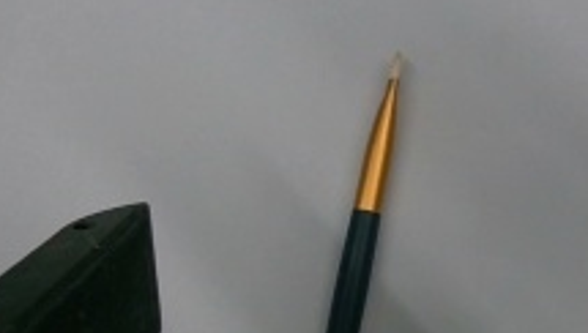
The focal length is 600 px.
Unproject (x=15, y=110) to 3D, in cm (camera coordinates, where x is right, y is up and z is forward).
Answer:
(-7.5, 1.5, 17.2)

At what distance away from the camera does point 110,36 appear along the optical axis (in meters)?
0.174

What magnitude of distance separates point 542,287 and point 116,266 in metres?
0.104

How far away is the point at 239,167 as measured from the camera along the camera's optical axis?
0.159m

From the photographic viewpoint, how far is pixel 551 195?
0.478ft

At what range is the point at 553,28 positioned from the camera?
15.8 centimetres

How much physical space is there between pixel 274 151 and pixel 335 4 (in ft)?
0.150

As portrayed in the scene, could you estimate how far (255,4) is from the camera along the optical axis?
0.171 meters

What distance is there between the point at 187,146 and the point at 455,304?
0.265 ft

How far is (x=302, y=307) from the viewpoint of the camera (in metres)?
0.147

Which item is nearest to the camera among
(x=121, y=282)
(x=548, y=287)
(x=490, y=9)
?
(x=121, y=282)

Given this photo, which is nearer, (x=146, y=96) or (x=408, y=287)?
(x=408, y=287)

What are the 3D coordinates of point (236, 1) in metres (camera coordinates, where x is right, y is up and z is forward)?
(-0.015, 0.046, 0.172)

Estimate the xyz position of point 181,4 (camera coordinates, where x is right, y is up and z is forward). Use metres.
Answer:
(-0.031, 0.046, 0.174)

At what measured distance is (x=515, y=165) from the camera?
0.490ft

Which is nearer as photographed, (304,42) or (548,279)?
(548,279)

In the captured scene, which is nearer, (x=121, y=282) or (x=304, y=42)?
(x=121, y=282)

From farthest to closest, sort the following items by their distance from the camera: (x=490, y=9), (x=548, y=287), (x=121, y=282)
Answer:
(x=490, y=9)
(x=548, y=287)
(x=121, y=282)

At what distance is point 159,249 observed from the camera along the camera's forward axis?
15.6cm

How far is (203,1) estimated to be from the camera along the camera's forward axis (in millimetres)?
174

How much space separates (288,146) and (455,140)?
4.4cm
